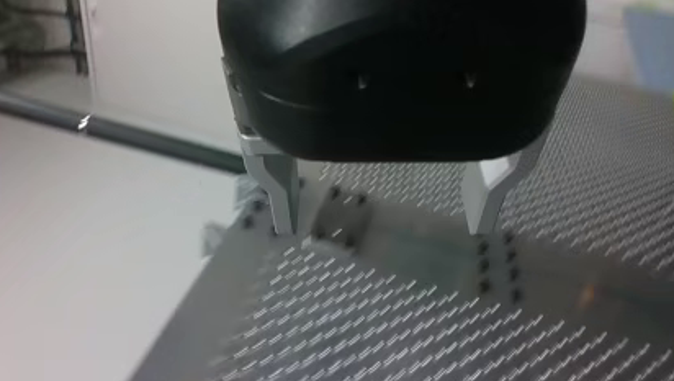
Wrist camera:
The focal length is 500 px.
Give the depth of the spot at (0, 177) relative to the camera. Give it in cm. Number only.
151.9

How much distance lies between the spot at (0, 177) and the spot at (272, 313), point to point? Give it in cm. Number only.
147.7

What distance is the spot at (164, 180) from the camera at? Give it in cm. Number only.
164.0

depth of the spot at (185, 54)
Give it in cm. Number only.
174.3

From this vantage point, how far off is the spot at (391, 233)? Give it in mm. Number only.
521

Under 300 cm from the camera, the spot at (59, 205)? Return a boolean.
True

